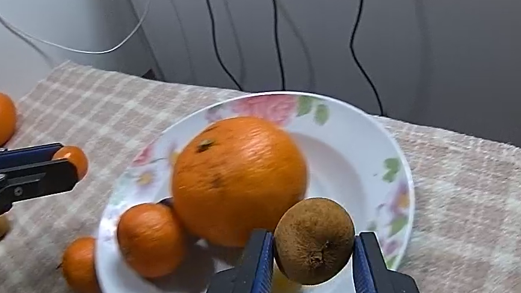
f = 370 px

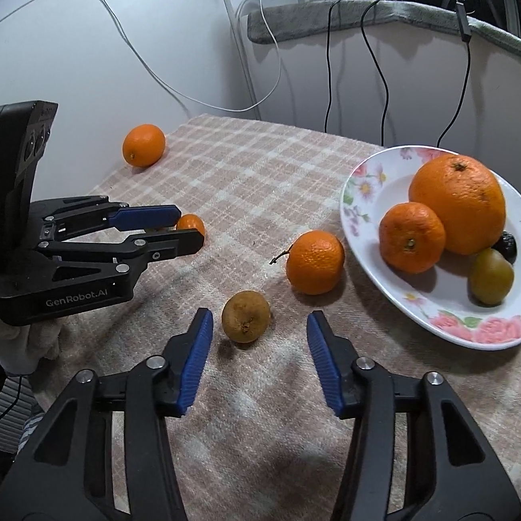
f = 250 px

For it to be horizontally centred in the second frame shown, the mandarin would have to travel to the left.
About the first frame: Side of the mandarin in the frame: left.
